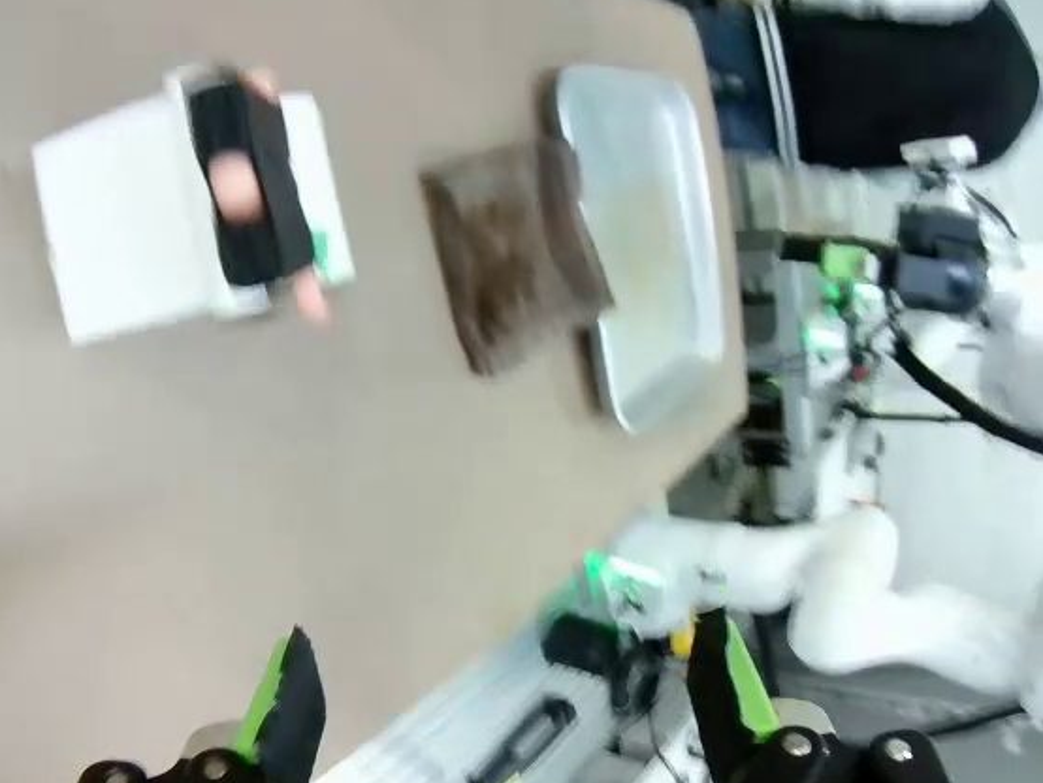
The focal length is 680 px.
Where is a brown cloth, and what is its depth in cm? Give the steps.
Position in the image: (526, 281)
Edge pixels: (492, 152), (541, 341)
Span in the image = √((541 - 492)² + (341 - 152)²) = 195 px
Physical span ≈ 15.9 cm
Distance = focal length × physical span / span in the image = 680 × 15.9 / 195 = 55.4 cm
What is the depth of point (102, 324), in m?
0.30
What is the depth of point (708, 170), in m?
0.82
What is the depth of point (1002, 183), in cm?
229.6
